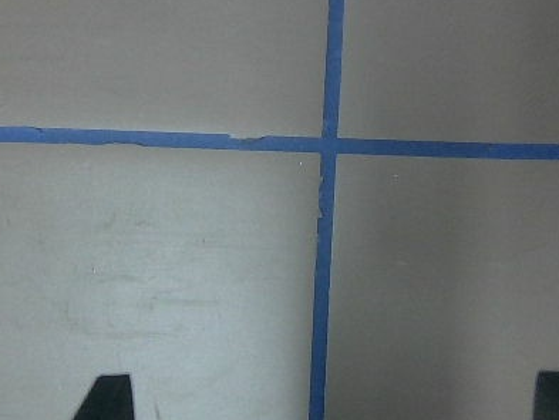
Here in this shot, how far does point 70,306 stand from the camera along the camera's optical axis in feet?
1.434

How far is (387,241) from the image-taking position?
1.387ft

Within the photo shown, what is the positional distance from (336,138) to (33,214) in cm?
20.3

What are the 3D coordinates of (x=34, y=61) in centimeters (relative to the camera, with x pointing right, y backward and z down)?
(-15.8, -43.4, -9.5)

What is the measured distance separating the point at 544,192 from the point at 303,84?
165 millimetres

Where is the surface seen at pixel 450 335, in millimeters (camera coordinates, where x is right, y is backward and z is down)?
(109, -422, 80)

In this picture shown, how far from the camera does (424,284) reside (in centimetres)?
42.2

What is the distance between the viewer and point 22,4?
43.3 centimetres

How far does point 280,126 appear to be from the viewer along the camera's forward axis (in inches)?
16.72

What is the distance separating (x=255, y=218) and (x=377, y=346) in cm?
11.4

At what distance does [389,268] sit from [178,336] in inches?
5.65

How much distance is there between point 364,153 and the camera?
0.422m

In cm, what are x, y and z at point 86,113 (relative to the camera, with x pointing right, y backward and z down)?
(-12.5, -43.2, -6.2)

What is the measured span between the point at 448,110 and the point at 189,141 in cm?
16.5

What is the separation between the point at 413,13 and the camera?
417mm

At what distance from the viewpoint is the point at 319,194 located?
0.425 metres

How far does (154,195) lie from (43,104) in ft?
0.305

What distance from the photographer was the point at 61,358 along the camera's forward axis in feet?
1.439
